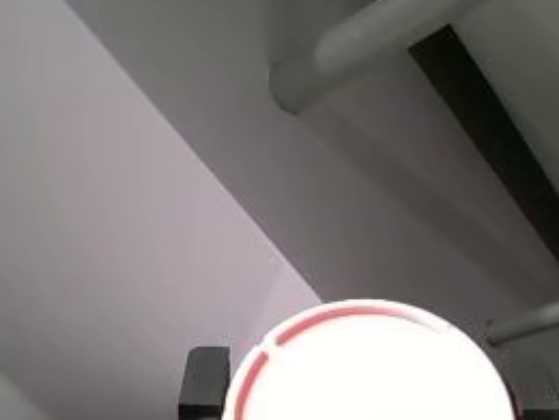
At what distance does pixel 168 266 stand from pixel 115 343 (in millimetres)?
181

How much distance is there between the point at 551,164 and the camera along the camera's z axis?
1.005 m

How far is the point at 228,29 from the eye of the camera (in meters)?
0.780

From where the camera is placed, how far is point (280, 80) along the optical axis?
2.575 ft

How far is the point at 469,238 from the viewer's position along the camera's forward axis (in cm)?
95.7

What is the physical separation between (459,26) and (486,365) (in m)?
0.839

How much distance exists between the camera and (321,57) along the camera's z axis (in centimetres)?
75.0

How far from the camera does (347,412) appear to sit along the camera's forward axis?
0.510ft

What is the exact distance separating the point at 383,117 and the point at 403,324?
761 millimetres

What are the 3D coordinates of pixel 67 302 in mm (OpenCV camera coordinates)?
(-227, 100, 914)

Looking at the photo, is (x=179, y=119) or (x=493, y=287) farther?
(x=493, y=287)

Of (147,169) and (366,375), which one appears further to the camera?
(147,169)

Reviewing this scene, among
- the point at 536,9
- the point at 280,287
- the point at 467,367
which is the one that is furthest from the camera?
the point at 536,9

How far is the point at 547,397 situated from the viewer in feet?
0.520

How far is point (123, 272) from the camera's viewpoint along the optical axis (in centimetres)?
83.2

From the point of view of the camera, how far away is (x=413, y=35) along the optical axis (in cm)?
71.3

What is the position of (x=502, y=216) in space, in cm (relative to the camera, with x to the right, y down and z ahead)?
(27.1, 0.8, 102.7)

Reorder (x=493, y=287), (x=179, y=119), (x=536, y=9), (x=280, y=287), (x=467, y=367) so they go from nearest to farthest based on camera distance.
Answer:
1. (x=467, y=367)
2. (x=179, y=119)
3. (x=280, y=287)
4. (x=536, y=9)
5. (x=493, y=287)

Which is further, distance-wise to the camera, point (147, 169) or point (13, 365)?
point (13, 365)

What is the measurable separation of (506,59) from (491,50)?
0.019 metres

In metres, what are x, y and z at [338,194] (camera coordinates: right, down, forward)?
(0.056, -0.014, 0.810)

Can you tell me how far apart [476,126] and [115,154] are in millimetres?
485

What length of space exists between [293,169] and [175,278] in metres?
0.153
